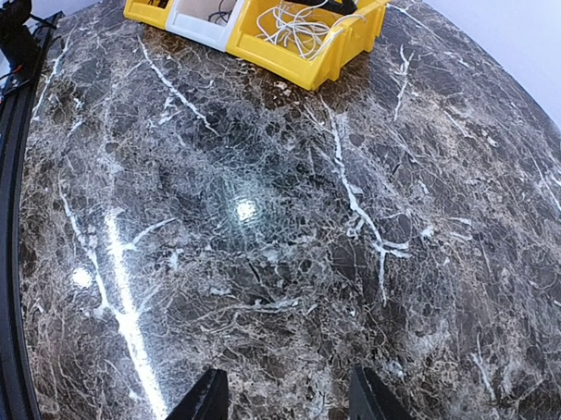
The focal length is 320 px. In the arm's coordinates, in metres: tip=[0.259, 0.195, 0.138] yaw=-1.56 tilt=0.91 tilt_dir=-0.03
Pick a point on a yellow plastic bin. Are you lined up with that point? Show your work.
Yellow plastic bin: at (358, 34)
Where the gripper would land if lowered vertically: (281, 376)
Error right in the picture ≈ 0.085 m
Error up in the picture ≈ 0.337 m
Picture right, in the arm's axes = (cos(yaw), sin(yaw)) = (cos(-1.56), sin(-1.56)) = (0.011, -1.000)
Picture up, in the arm's axes = (-sin(yaw), cos(yaw)) = (1.000, 0.011)
Move = error right · picture right + error up · picture up = 0.085 · (0.011, -1.000) + 0.337 · (1.000, 0.011) = (0.338, -0.081) m
New position = tip + move = (0.259, 0.195) + (0.338, -0.081) = (0.597, 0.114) m
Distance to move = √(0.338² + (-0.081)²) = 0.348 m
Lined up (within 0.02 m)? 0.348 ≥ 0.02, so no
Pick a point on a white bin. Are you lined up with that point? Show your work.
White bin: at (188, 22)
Where the gripper would land if lowered vertically: (281, 376)
Error right in the picture ≈ -0.124 m
Error up in the picture ≈ 0.385 m
Picture right, in the arm's axes = (cos(yaw), sin(yaw)) = (cos(-1.56), sin(-1.56)) = (0.011, -1.000)
Picture up, in the arm's axes = (-sin(yaw), cos(yaw)) = (1.000, 0.011)
Move = error right · picture right + error up · picture up = -0.124 · (0.011, -1.000) + 0.385 · (1.000, 0.011) = (0.384, 0.128) m
New position = tip + move = (0.259, 0.195) + (0.384, 0.128) = (0.643, 0.323) m
Distance to move = √(0.384² + 0.128²) = 0.405 m
Lined up (within 0.02 m)? 0.405 ≥ 0.02, so no
